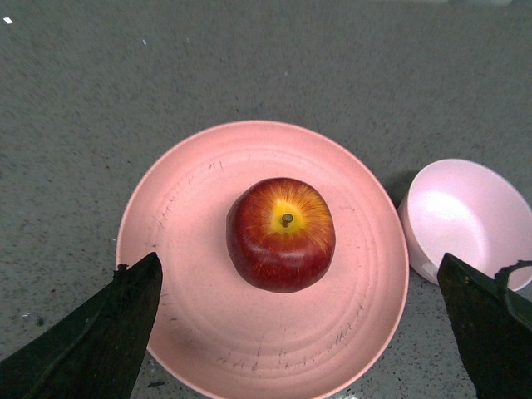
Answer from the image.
Q1. The bowl located at [460, 209] is the destination. Which way should the apple be pushed: left or right?
A1. right

Q2. Is the apple wider than what fits between fingers that open to 17 cm? Write 1 for yes and 0 for no.
A2. 0

Q3. The bowl located at [460, 209] remains still. In the picture, must the plate located at [233, 338] travel down or up to get to it?
A3. up

Q4. Does the plate located at [233, 338] appear to the left or to the right of the bowl located at [460, 209] in the frame?
A4. left

Q5. Tell me if the apple is up or down from the plate located at [233, 338] in this photo.
A5. up

Q6. The bowl located at [460, 209] is fixed. To meet it, should the apple go farther from the camera or closer to the camera? Reply with one of those two words.
A6. farther

